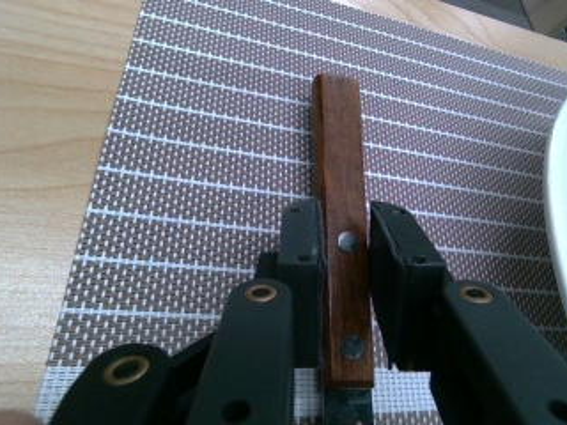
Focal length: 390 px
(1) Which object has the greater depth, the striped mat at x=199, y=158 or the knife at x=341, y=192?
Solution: The striped mat.
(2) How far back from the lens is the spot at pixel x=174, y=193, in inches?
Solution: Around 4.4in.
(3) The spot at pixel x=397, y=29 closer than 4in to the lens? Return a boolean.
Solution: False
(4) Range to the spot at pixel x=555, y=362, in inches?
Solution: Around 2.1in.
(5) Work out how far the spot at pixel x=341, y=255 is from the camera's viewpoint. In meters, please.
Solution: Around 0.089m.
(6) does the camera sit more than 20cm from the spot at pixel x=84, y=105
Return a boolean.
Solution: False
